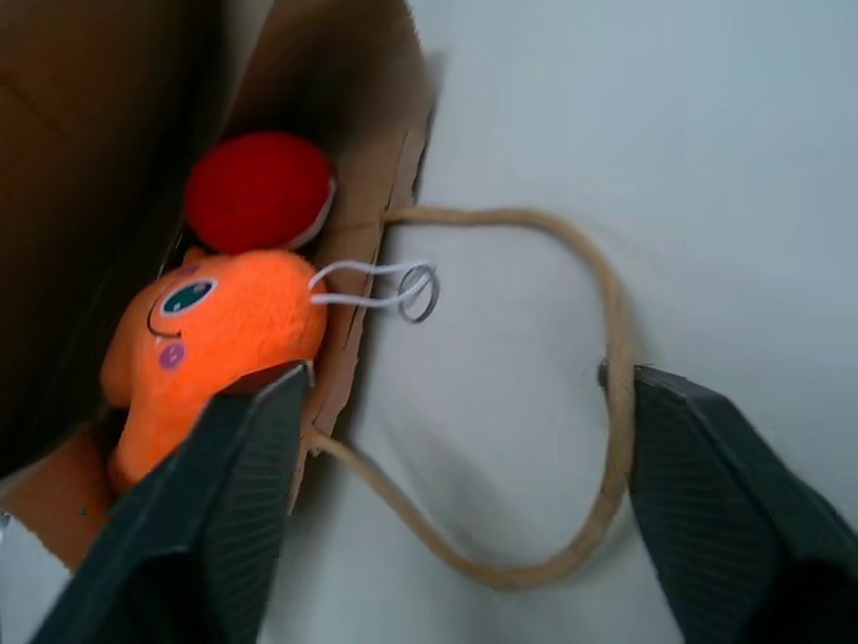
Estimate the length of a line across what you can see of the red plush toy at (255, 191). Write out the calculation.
True size ≈ 5.4 cm
Opposite edges: (185, 198), (334, 184)
Size in the image = √((334 - 185)² + (198 - 184)²) = 150 px
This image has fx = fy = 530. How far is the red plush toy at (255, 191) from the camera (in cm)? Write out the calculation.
Distance from the camera = focal length · true size / size in the image = 530 · 5.4 / 150 = 19.1 cm
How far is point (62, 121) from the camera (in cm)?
17.7
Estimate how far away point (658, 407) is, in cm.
8.0
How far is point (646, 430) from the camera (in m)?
0.083
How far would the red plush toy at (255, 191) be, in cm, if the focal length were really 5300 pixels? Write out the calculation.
Distance from the camera = focal length · true size / size in the image = 5300 · 5.4 / 150 = 190.8 cm
